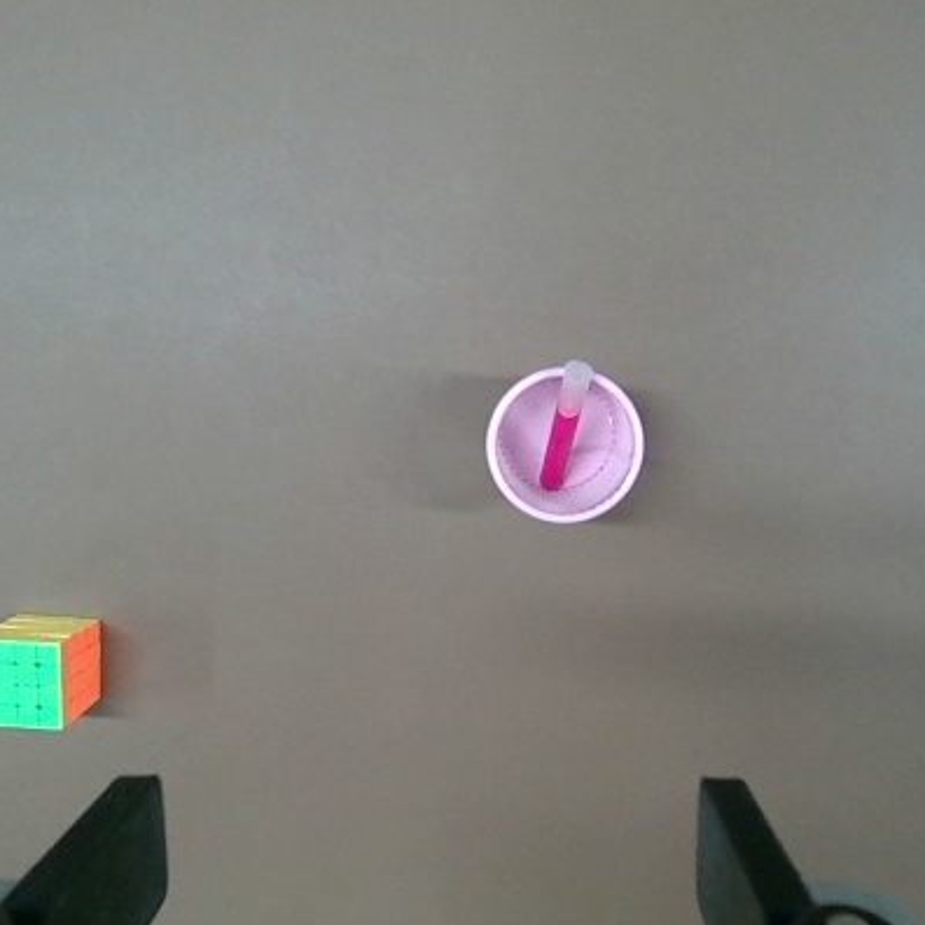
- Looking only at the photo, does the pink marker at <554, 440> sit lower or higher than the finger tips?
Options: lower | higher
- higher
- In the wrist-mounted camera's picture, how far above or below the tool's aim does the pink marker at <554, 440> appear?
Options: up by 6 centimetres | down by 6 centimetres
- up by 6 centimetres
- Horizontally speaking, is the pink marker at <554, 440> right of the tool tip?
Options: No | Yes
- Yes
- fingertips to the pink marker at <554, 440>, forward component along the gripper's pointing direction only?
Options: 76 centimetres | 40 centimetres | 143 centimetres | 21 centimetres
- 40 centimetres
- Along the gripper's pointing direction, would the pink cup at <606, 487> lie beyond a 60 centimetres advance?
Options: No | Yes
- No
